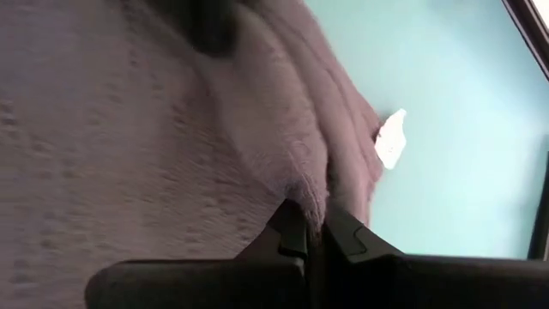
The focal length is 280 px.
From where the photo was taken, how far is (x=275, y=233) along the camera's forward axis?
0.069 m

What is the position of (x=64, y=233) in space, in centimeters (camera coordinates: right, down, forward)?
(-10.8, 3.9, 13.9)

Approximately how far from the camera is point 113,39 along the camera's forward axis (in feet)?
0.471

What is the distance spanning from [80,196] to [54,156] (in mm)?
23

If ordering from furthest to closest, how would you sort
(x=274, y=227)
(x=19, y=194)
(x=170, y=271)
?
1. (x=19, y=194)
2. (x=274, y=227)
3. (x=170, y=271)

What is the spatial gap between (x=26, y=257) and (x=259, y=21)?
16.1 cm

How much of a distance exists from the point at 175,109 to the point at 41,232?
90 mm

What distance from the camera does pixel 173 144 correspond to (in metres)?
0.162

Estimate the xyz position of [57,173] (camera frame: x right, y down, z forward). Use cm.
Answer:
(-11.0, 0.9, 13.7)

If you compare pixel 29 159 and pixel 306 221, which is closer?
pixel 306 221

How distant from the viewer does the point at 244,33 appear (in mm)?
138

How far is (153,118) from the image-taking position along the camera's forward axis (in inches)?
6.16

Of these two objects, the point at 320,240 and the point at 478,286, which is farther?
the point at 320,240

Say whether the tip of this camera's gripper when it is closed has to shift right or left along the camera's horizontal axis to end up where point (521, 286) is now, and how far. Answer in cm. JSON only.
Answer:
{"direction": "right", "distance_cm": 2.1}

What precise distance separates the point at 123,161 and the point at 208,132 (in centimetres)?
4.9

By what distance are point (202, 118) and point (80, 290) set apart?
0.110 m

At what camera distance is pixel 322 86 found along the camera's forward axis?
0.477ft

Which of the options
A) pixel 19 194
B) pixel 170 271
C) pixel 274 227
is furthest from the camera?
pixel 19 194

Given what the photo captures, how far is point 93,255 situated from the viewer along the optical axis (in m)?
0.145

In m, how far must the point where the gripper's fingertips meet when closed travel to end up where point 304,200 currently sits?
0.019

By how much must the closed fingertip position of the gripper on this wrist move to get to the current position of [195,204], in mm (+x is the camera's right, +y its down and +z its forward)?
(-61, 11, 60)

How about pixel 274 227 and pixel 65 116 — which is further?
pixel 65 116

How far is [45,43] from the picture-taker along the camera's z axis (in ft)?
0.442

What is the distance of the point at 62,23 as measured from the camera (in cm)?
13.7

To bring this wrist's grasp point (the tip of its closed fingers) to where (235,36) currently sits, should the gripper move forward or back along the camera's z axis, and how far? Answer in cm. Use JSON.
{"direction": "forward", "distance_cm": 3.0}

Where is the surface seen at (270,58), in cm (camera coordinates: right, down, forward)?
(-0.3, -4.7, 13.5)

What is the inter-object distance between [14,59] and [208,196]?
0.382 ft
